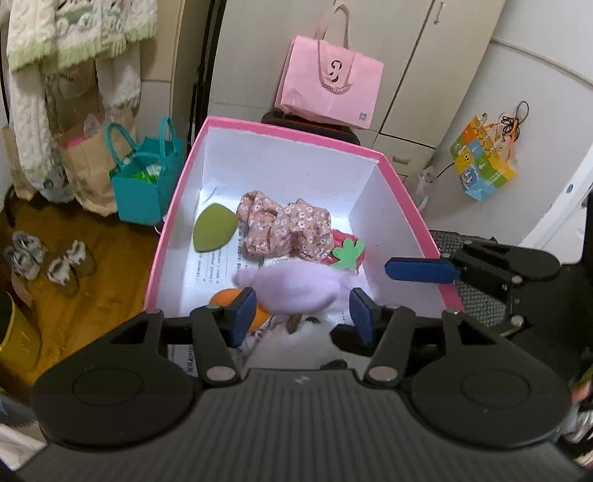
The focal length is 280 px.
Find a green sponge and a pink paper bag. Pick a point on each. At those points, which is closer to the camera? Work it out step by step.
Green sponge: at (215, 229), depth ≈ 26.4 cm
Pink paper bag: at (330, 85), depth ≈ 80.4 cm
Comparison: 26.4 < 80.4
Closer to the camera: green sponge
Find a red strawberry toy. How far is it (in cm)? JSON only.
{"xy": [348, 252], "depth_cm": 28.5}
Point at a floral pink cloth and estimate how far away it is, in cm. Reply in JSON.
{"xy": [285, 228], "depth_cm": 23.4}
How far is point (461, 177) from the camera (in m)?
0.897
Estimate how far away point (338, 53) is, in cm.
76.9
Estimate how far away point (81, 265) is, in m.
0.814
